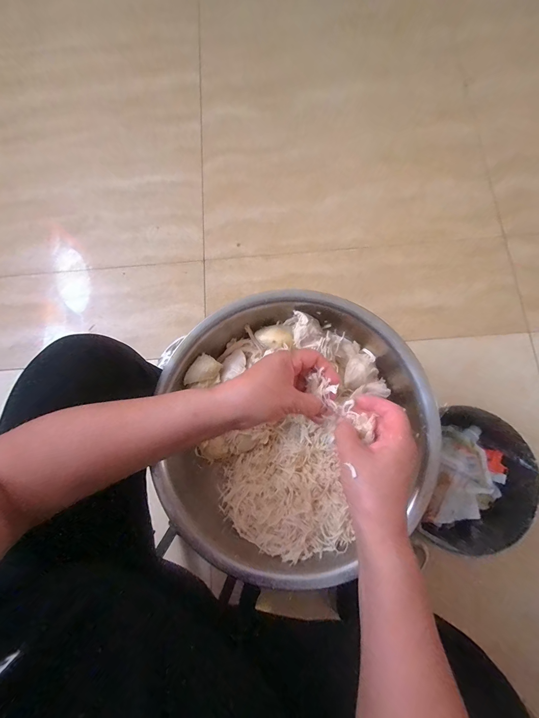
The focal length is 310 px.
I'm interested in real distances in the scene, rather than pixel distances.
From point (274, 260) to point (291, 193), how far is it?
0.23m

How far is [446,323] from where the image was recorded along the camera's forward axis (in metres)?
0.81

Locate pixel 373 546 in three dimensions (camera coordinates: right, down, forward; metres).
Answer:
(0.084, 0.153, 0.255)

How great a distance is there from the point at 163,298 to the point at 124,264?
0.16m

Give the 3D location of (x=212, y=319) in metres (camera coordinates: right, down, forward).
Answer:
(-0.082, -0.057, 0.445)

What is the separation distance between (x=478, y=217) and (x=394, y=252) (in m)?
0.26

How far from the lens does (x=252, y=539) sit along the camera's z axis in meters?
0.43

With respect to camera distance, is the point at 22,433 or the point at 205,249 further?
the point at 205,249

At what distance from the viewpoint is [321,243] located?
86.3 cm

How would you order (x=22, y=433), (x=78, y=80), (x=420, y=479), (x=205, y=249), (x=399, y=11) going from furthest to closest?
(x=78, y=80) > (x=399, y=11) > (x=205, y=249) > (x=420, y=479) > (x=22, y=433)

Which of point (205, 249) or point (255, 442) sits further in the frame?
point (205, 249)

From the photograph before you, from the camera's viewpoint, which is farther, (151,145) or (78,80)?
(78,80)

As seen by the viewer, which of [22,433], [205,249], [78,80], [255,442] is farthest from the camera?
[78,80]

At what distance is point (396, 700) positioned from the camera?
8.94 inches

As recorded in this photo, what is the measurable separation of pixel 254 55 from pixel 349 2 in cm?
40.1

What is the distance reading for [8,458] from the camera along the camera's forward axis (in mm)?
264

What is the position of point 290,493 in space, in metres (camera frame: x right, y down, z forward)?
(0.030, 0.194, 0.450)

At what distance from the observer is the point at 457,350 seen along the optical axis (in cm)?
79.4

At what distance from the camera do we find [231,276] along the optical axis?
33.48 inches

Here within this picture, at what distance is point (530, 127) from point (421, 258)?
0.57 m

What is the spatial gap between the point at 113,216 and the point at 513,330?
1.13 meters

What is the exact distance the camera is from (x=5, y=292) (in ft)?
2.96

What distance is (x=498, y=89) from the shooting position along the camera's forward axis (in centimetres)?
96.9
